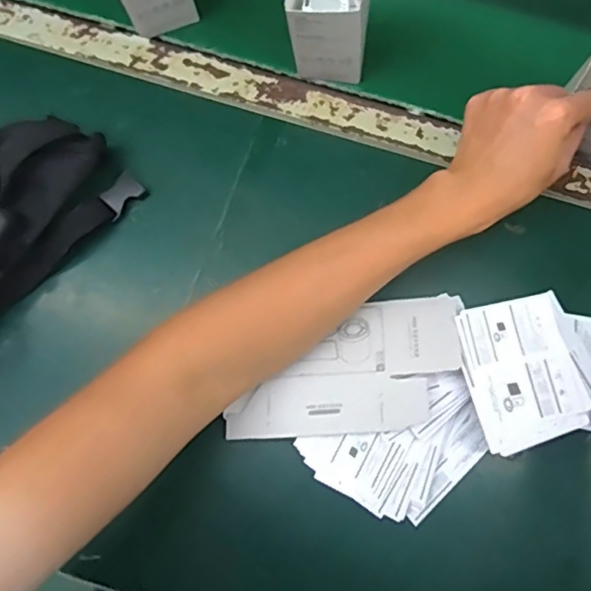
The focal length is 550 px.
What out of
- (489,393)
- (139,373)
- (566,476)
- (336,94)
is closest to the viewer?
(139,373)

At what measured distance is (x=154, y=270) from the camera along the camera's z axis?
1.627ft

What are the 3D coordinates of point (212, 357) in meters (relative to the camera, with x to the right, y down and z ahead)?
(-0.053, 0.039, 0.380)

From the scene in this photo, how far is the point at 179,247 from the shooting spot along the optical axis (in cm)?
49.4

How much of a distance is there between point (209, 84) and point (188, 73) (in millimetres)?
25

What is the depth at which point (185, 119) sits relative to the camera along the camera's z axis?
0.514 metres

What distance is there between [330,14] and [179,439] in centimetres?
34.9

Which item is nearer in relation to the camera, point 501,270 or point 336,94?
point 501,270

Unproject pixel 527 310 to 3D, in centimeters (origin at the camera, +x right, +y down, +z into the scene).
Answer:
(18.2, 1.2, 41.4)

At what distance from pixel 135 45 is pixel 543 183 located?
41.0cm

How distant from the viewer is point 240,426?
447mm

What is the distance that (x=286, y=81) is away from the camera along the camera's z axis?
0.523 metres

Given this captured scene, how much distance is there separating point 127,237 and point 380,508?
0.307 metres

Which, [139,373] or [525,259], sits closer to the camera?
[139,373]

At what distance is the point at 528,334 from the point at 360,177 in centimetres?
20.7

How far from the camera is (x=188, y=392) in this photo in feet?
1.240

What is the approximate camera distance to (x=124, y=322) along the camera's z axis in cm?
49.2

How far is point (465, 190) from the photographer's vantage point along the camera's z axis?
0.391m

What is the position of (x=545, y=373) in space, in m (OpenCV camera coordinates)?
(0.189, 0.059, 0.405)

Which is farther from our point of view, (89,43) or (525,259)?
(89,43)

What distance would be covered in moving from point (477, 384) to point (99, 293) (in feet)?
1.059

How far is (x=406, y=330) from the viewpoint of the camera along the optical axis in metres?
0.432

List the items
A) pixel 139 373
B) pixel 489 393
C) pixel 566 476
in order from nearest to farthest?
pixel 139 373
pixel 489 393
pixel 566 476
